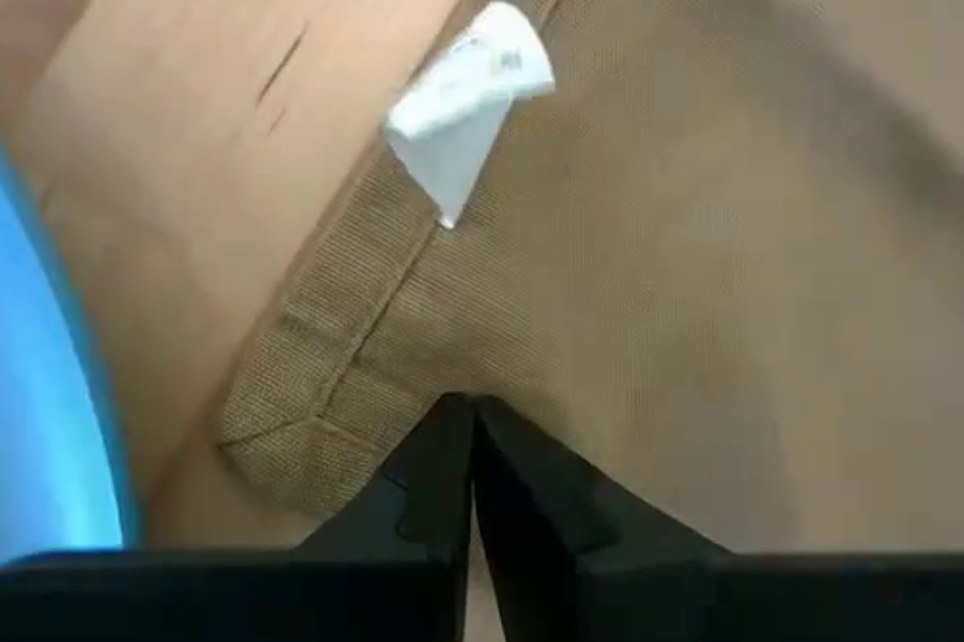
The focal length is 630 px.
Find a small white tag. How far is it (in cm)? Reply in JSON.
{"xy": [492, 72], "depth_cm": 10.7}
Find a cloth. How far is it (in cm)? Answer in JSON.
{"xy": [720, 282], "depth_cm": 11.9}
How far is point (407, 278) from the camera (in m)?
0.106
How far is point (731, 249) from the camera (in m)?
0.119
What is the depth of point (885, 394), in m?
0.130
